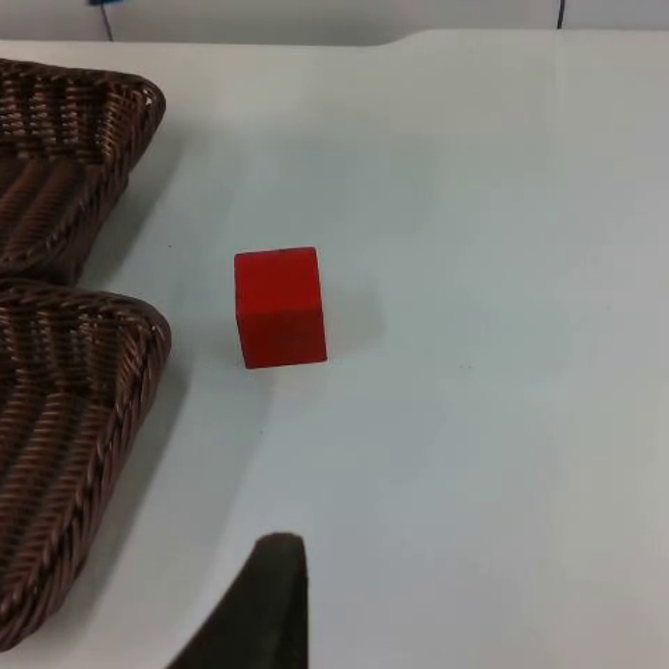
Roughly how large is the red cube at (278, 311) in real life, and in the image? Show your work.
True size ≈ 6.5 cm
Endpoints: (273, 251), (284, 363)
Apparent size = √((284 - 273)² + (363 - 251)²) = 113 px
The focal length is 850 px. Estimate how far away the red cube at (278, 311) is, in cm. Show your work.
Distance from the camera = focal length × true size / apparent size = 850 × 6.5 / 113 = 48.9 cm
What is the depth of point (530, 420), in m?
0.464
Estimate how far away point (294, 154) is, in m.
0.629
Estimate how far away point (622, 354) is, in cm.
49.1
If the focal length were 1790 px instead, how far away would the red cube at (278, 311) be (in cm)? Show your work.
Distance from the camera = focal length × true size / apparent size = 1790 × 6.5 / 113 = 103.0 cm
